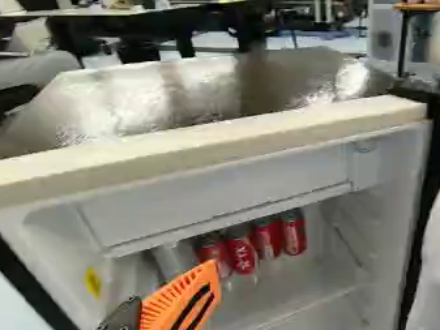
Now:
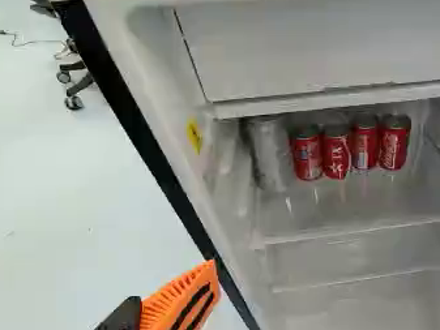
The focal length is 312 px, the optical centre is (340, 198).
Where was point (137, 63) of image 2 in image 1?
[33, 244]
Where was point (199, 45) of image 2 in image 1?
[90, 207]
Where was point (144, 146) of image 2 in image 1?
[42, 307]
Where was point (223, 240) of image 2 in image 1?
out of view
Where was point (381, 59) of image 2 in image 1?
[255, 187]
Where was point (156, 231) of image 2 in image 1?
out of view
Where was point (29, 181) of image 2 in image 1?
out of view
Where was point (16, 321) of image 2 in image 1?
out of view
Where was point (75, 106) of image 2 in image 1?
out of view
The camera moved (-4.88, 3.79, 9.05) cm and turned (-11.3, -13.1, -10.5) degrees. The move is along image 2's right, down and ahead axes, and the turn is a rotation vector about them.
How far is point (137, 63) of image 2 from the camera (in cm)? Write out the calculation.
In image 1: (33, 244)
Lens distortion: too large to triangulate
Depth by eye ~ 22.6 cm
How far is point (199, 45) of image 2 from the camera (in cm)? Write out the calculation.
In image 1: (90, 207)
Lens distortion: small
Without the rotation = (90, 207) rotated by (11.3, 13.1, 10.5) degrees = (193, 113)
Disparity in y = 113 - 45 = 68 px
Pixels from centre = 113 - 198 = -85 px
Depth = (focal length * move down - pixels from centre * move ahead) / disparity = (312 * 3.79 - (-85) * 9.05) / 68 = (1182.48 - (-769.25)) / 68 = 1951.73 / 68 = 28.7 cm
